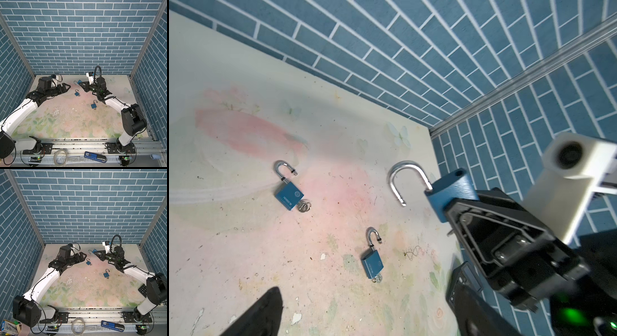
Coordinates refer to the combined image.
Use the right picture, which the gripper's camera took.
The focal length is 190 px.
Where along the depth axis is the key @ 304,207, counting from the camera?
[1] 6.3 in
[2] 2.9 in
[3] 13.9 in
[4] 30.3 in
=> 3
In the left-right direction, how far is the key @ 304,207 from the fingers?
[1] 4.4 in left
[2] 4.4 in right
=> 1
